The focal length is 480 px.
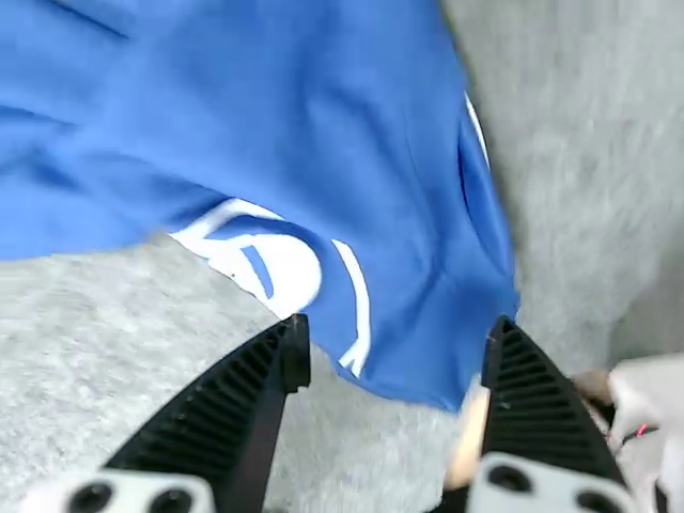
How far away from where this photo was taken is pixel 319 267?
241 mm

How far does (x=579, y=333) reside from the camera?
0.26m

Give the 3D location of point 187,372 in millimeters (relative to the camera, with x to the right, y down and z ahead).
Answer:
(-76, 65, 261)

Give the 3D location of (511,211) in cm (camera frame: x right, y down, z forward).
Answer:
(8.8, -1.9, 23.7)

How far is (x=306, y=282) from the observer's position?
0.24 metres

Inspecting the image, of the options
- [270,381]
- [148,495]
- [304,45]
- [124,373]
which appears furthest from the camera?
[124,373]

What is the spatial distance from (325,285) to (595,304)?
14.0 cm

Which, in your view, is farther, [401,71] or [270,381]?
[401,71]

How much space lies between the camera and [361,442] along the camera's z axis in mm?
274

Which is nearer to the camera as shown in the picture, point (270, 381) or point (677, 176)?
point (270, 381)

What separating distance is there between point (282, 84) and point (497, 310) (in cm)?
15.3

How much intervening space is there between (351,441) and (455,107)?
0.611ft

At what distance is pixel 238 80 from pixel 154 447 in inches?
6.80

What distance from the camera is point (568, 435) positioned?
87mm

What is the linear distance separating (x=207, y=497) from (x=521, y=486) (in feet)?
0.15

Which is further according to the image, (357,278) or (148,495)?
(357,278)

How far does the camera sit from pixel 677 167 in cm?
23.2

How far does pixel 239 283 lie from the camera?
9.56 inches

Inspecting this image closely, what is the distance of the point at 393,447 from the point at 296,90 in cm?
19.7

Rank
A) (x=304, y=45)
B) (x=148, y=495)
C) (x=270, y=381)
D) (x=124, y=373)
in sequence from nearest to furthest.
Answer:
1. (x=148, y=495)
2. (x=270, y=381)
3. (x=304, y=45)
4. (x=124, y=373)

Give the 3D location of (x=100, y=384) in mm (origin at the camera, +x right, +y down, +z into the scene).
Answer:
(-123, 72, 262)

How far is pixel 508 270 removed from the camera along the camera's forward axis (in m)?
0.24

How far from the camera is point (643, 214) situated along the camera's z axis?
0.24m
